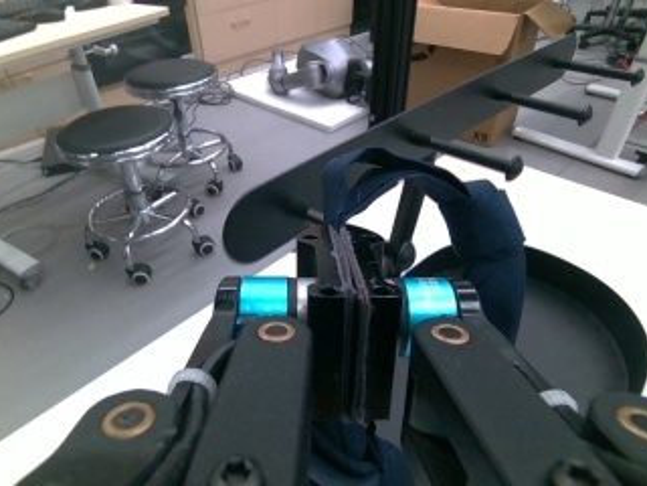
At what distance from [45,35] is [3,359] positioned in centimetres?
85.2

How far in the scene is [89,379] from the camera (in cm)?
103.7

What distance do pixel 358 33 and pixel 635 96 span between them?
2.249 m

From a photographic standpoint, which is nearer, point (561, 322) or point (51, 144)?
point (561, 322)

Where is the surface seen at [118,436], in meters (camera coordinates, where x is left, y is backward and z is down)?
(0.025, -0.051, 0.023)

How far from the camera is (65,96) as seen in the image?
150.7cm

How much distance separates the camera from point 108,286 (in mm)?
1286

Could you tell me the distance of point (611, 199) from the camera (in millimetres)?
499

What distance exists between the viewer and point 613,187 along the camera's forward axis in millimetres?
1740

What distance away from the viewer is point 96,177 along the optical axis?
1790 millimetres

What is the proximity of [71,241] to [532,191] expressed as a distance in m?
1.455

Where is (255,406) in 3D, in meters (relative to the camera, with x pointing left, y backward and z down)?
(0.009, -0.055, 0.021)

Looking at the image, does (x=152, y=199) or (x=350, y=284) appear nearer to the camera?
(x=350, y=284)

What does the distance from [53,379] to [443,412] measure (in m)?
1.231

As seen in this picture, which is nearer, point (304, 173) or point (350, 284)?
point (350, 284)

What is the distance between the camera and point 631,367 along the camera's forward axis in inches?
11.66

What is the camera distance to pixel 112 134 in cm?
112.0

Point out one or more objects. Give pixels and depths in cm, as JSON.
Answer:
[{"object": "dark navy fabric strap", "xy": [474, 215], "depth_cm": 11.3}]
